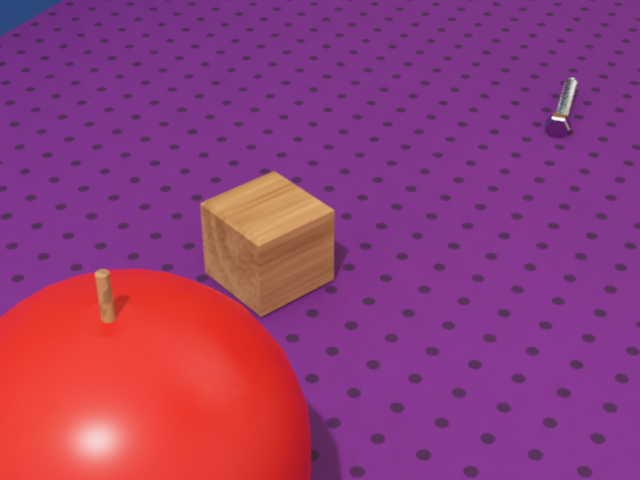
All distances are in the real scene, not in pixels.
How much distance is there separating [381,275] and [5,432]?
0.498ft

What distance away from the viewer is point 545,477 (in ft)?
0.831

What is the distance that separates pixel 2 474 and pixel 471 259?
0.174 meters

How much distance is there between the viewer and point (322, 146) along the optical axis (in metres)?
0.376

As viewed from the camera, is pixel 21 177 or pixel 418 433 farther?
pixel 21 177

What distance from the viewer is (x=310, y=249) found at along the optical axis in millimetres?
300

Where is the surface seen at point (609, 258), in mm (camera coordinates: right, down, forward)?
(86, 5, 323)

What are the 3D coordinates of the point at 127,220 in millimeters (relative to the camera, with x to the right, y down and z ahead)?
(-60, -6, 339)

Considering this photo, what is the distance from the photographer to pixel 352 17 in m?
0.464

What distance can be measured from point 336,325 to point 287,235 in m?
0.029

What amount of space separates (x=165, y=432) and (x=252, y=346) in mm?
27

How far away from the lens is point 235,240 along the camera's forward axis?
11.55 inches

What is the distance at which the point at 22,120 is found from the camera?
0.390 m

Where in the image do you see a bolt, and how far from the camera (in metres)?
[561,114], 0.379 metres

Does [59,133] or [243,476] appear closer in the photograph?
[243,476]

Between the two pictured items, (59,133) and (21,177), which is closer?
(21,177)

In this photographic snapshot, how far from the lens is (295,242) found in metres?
0.294

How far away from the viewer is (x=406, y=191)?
353 mm
